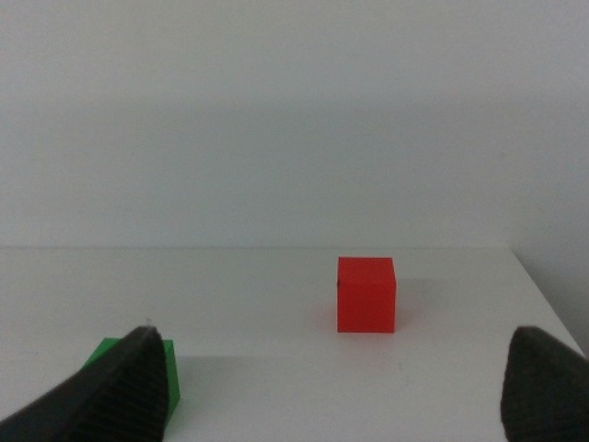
The physical width of the red cube comes out to 0.050 m.
Measured from the camera, the red cube is 0.467 m away.
